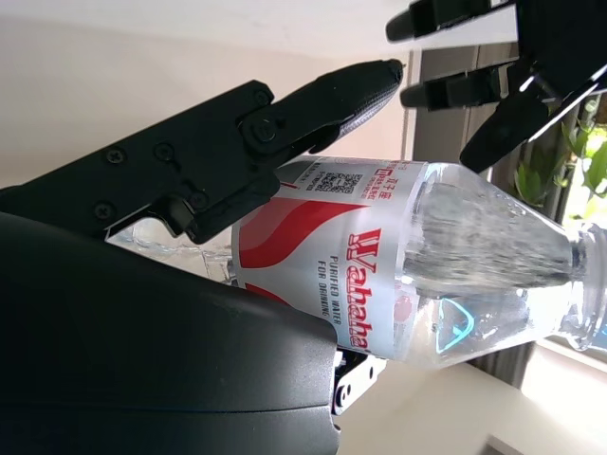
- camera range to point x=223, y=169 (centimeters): 8
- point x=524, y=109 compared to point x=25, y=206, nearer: point x=25, y=206
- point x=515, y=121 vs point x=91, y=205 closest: point x=91, y=205
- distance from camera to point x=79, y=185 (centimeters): 7
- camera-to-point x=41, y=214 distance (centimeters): 6
